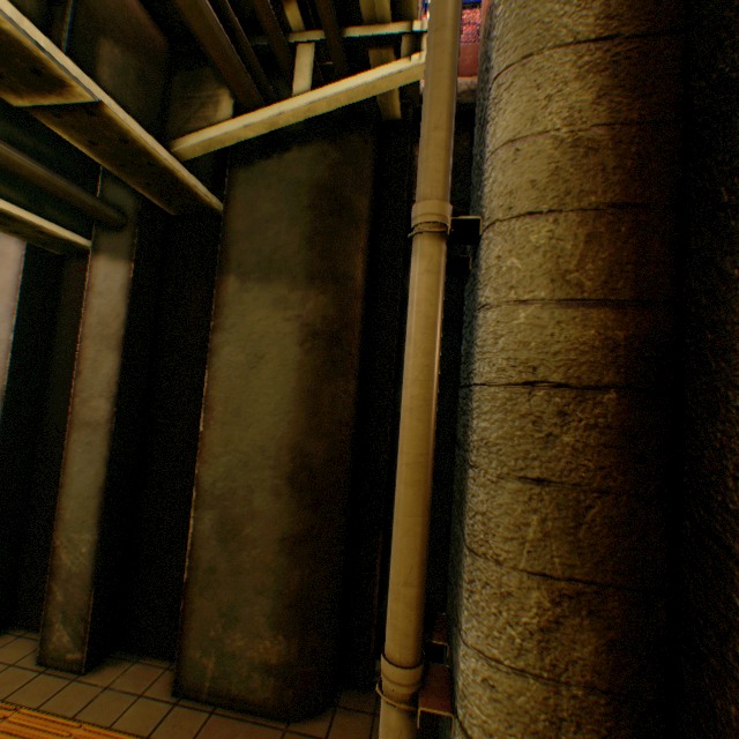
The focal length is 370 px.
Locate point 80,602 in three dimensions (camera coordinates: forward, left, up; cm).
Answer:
(352, 275, -221)

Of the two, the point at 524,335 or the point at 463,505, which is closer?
the point at 524,335

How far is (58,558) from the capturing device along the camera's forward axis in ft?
11.8

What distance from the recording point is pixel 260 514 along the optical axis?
3.30 m

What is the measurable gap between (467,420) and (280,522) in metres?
2.07

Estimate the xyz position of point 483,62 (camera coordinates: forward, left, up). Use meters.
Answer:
(2.54, -0.78, 2.11)

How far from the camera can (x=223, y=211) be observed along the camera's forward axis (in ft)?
11.8

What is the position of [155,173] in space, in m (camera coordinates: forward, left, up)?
(3.29, 1.91, 1.74)

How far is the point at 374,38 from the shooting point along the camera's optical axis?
295 cm

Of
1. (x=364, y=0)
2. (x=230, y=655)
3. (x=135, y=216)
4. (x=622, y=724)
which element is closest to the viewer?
(x=622, y=724)

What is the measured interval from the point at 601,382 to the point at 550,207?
0.82 m

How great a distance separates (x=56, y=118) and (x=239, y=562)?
12.3ft

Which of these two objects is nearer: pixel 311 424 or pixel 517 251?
pixel 517 251

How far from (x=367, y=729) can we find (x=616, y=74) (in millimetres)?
4725

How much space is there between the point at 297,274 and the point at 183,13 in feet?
5.97

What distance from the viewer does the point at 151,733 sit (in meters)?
2.92

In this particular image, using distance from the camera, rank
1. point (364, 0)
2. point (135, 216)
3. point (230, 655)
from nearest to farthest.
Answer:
point (364, 0) → point (230, 655) → point (135, 216)

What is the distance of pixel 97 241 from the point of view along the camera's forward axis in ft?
12.5

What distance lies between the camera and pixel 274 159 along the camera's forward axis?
11.7 ft

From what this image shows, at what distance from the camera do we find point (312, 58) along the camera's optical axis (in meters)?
3.03

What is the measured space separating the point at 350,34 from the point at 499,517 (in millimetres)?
3678

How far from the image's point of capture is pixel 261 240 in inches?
138
